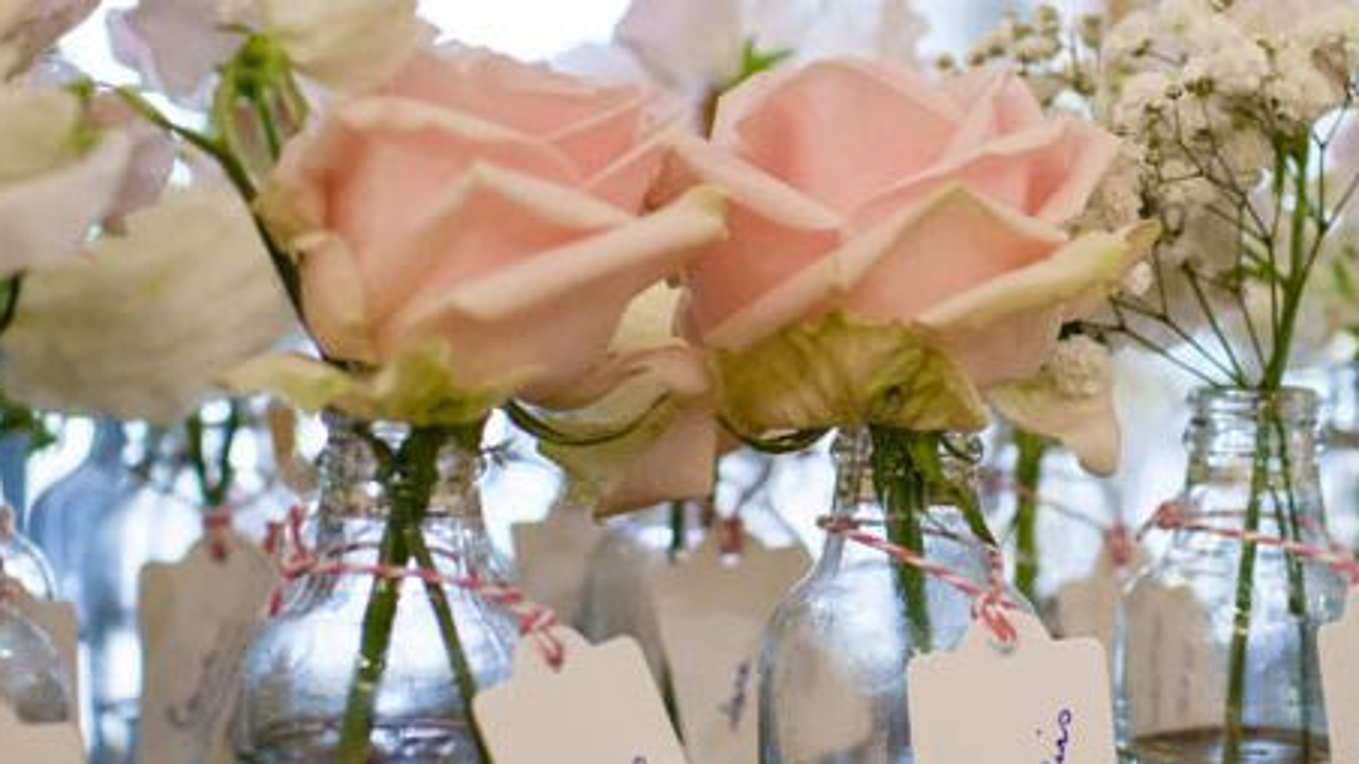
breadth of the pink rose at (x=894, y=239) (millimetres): 69
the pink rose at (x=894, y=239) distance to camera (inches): 27
